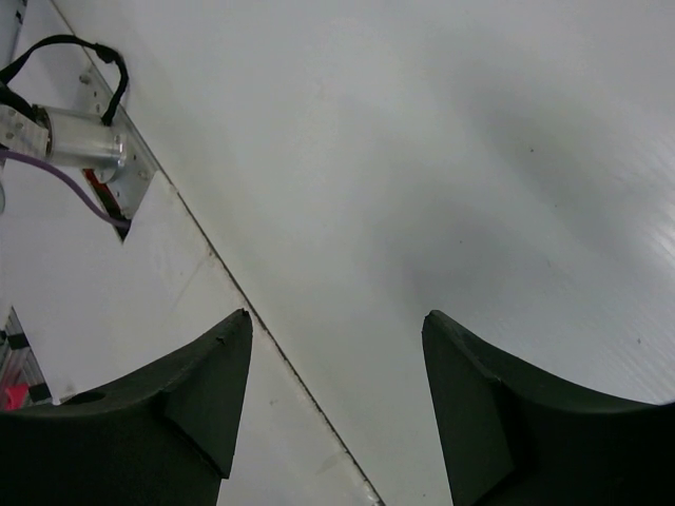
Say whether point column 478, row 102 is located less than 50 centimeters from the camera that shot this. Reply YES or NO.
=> YES
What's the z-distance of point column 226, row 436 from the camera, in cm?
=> 11.4
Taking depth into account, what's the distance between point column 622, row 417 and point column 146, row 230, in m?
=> 0.527
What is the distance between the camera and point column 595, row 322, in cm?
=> 24.6
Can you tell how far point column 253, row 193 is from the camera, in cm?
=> 39.5
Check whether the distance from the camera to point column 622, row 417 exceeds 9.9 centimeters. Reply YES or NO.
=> NO
